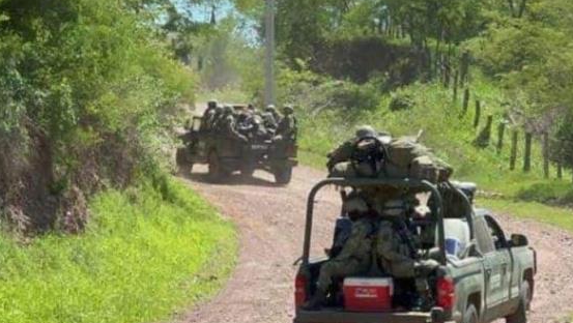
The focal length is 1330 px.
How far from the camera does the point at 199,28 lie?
124ft

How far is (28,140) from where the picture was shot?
67.1ft

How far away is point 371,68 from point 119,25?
41507 millimetres

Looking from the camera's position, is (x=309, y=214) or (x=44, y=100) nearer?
(x=309, y=214)

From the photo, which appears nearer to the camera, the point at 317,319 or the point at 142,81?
the point at 317,319

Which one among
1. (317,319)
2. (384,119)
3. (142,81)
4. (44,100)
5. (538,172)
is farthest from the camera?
(384,119)

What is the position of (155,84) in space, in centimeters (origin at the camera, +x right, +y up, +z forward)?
(-257, 152, 2627)

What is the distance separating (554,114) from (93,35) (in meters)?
25.8

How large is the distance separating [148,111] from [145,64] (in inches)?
36.7

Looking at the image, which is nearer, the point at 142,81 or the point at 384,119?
the point at 142,81

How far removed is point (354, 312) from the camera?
13080 millimetres

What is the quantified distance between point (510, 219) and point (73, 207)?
1274 cm

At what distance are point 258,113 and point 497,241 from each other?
22.3m

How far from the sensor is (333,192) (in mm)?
36830

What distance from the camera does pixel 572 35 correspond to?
129 feet

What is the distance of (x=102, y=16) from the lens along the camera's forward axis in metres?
21.3

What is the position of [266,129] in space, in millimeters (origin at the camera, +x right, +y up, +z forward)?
(-534, 859, 36214)

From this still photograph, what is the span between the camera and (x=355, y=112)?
56.7 meters

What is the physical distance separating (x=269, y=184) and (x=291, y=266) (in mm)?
13032

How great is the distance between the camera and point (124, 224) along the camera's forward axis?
23284 millimetres

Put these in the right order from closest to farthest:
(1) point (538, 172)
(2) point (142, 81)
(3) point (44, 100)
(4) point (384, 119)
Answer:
(3) point (44, 100), (2) point (142, 81), (1) point (538, 172), (4) point (384, 119)

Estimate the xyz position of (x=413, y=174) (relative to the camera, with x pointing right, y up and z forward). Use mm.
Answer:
(1281, -131, 13373)

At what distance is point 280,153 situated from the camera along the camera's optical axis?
36096 mm
